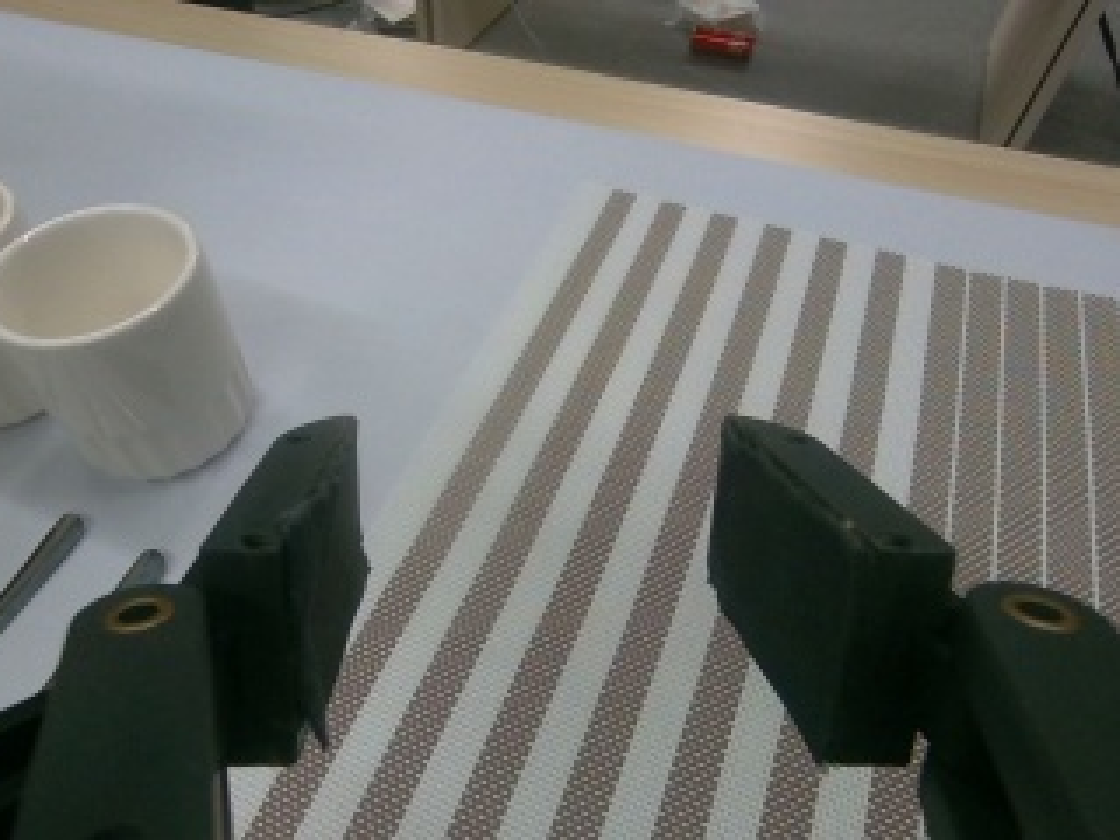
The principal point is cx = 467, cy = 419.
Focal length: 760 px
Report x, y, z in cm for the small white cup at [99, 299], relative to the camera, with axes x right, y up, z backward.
[-12.2, 4.1, -25.1]
